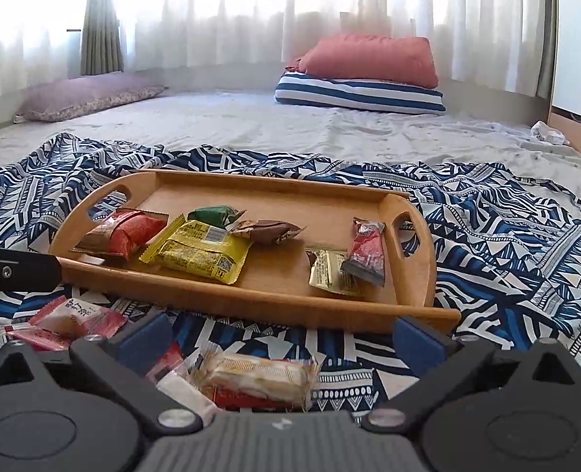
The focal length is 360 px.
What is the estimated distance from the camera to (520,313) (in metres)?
0.255

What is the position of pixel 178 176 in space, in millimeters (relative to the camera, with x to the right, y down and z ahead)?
(-154, -82, 477)

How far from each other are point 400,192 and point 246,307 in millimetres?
286

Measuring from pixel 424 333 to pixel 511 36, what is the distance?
1.807 m

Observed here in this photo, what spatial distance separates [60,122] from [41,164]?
2.098 feet

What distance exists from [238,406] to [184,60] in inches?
70.45

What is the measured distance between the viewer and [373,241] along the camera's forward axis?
0.330 m

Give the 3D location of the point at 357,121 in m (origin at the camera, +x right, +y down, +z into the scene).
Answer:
(0.198, -0.333, 1.009)

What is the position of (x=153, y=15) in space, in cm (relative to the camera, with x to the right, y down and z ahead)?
(-69.6, -112.7, 149.7)

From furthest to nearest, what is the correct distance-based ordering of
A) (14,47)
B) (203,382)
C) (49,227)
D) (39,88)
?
(39,88) > (14,47) > (49,227) > (203,382)

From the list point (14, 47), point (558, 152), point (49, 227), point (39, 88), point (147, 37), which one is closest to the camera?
point (49, 227)

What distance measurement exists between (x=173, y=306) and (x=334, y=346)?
12.5 centimetres

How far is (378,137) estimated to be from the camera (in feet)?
2.752

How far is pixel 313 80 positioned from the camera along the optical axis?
1245 mm

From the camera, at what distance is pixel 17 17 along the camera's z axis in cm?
100.1

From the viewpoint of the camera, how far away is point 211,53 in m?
1.573

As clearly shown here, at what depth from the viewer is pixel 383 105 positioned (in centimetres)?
120.3

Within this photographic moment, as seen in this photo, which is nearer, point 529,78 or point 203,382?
point 203,382

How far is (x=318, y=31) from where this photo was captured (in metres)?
1.458

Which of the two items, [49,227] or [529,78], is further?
[529,78]

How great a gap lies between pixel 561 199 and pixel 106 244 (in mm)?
706

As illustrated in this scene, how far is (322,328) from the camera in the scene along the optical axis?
0.257 metres

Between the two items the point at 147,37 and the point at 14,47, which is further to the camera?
the point at 147,37
